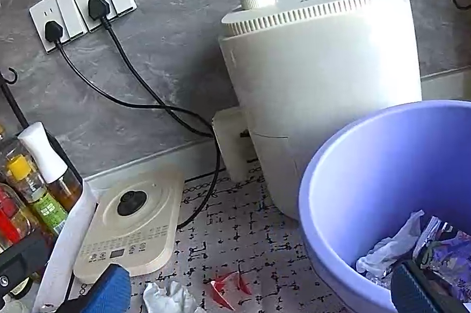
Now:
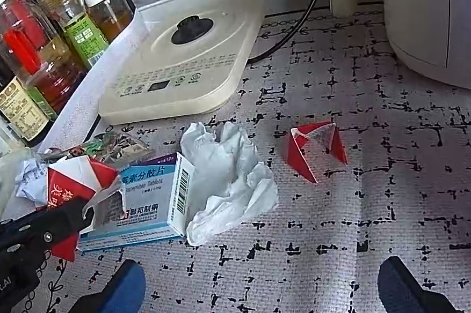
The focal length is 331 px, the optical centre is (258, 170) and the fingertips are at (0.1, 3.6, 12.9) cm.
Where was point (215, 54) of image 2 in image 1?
[153, 226]
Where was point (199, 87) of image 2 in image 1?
[147, 254]
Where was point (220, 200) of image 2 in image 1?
out of view
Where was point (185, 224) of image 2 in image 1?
out of view
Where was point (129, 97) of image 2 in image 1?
[96, 263]
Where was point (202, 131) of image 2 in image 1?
[156, 289]
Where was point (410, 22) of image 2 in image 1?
[278, 192]
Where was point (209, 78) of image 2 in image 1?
[153, 247]
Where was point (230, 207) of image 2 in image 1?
out of view
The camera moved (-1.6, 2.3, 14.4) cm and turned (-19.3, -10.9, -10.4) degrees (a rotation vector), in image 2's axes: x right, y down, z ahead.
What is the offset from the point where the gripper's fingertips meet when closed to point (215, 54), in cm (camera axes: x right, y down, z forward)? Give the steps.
In image 1: (153, 226)
Lens distortion: too large to triangulate
Depth by eye ≈ 32.5 cm
Right of the camera ≈ -4.5 cm
Down from the camera ≈ -11.9 cm
Offset = (right, down, depth) - fingertips = (-4.5, -11.9, 32.5) - (0.1, 3.6, 12.9) = (-4.6, -15.5, 19.6) cm
Between the fingers? no
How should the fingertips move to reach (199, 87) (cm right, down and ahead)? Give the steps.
In image 1: (147, 254)
Lens distortion: too large to triangulate
Depth by eye ≈ 29.4 cm
Right of the camera ≈ -5.5 cm
Down from the camera ≈ -7.6 cm
Offset = (right, down, depth) - fingertips = (-5.5, -7.6, 29.4) - (0.1, 3.6, 12.9) = (-5.6, -11.2, 16.5) cm
Between the fingers? no
